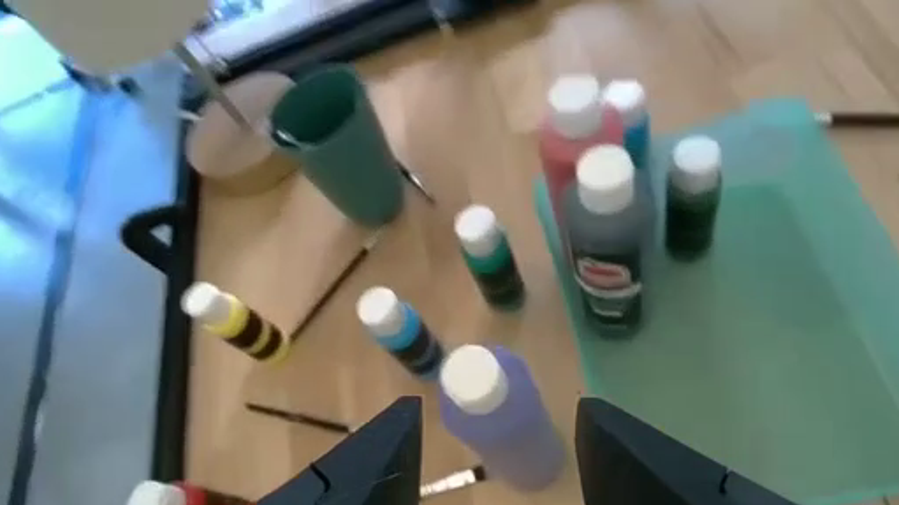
The cup is approximately 6.7 cm in width.
Out of the purple bottle and the cup, closest to the camera is the purple bottle.
The length of the cup is about 13.3 cm.
